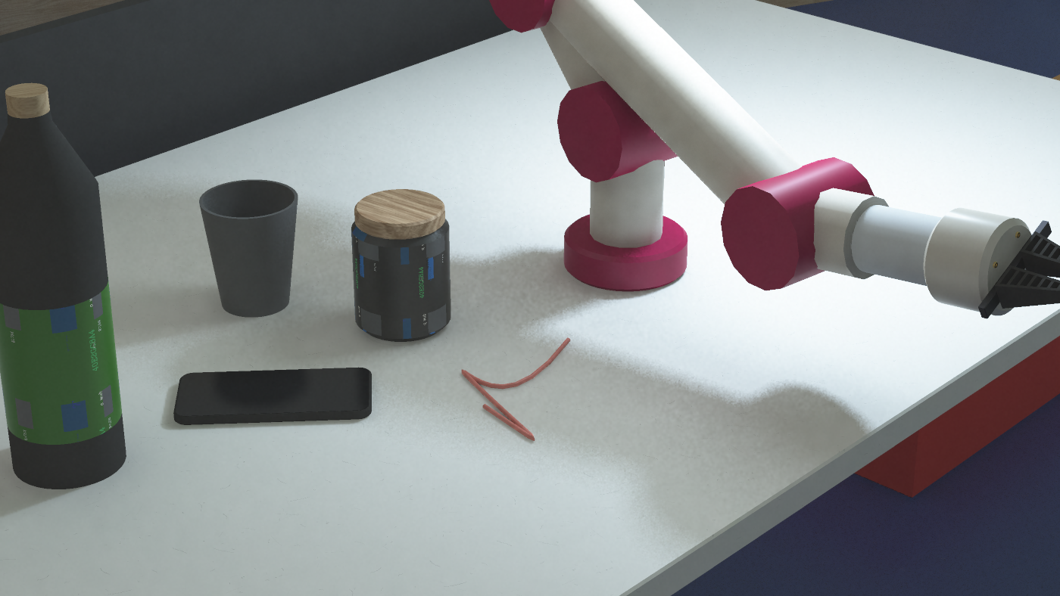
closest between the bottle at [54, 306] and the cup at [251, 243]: bottle
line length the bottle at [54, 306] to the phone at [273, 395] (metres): 0.24
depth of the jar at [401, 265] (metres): 1.75
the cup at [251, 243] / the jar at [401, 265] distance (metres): 0.14
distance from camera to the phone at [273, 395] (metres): 1.68
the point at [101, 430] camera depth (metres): 1.56
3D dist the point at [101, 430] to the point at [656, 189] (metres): 0.58
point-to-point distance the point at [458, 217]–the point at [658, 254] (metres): 0.25
